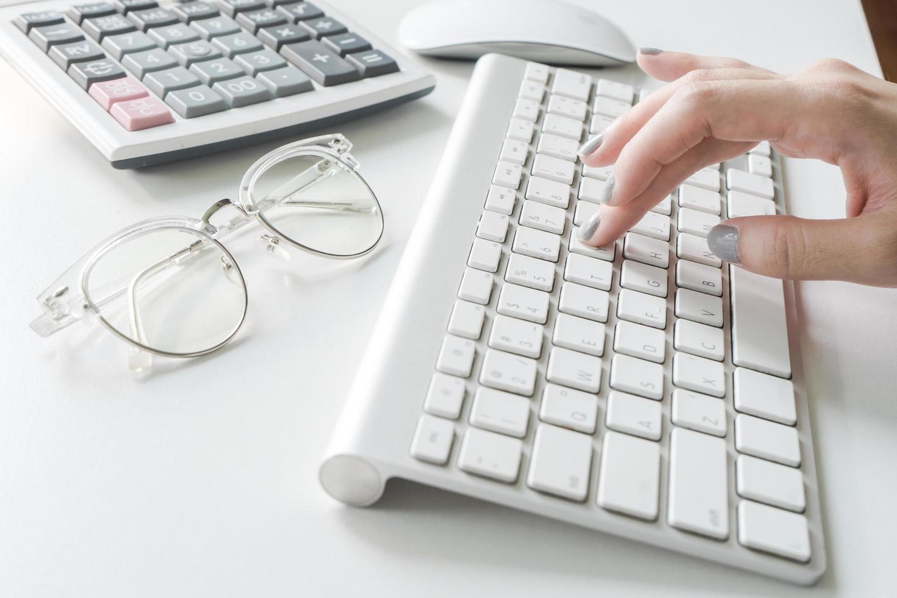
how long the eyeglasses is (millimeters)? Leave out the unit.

131

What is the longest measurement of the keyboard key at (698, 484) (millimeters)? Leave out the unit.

32

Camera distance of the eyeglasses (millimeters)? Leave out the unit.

408

